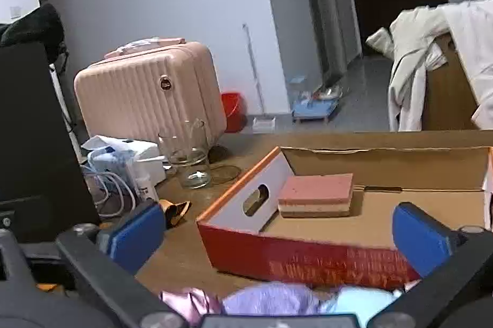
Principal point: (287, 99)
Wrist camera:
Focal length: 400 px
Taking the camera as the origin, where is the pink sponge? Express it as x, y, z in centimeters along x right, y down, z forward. [5.0, 11.2, 53.9]
